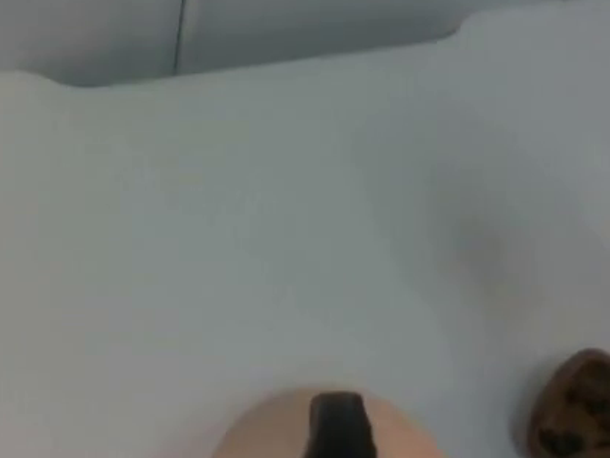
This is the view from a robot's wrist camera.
> Which is the far one, point <172, 262> or point <228, 69>?
point <228, 69>
> What's the camera's distance to the cup located at <594, 408>?
24.3 inches
> Estimate the camera's range to point <47, 71>.
27.5 inches
> i need the depth for point <358, 286>
25.3 inches
> Give the depth of point <122, 435> relative to the camera.
21.1 inches
> How far is point <122, 435> from the cup located at <594, 408>?
12.2 inches
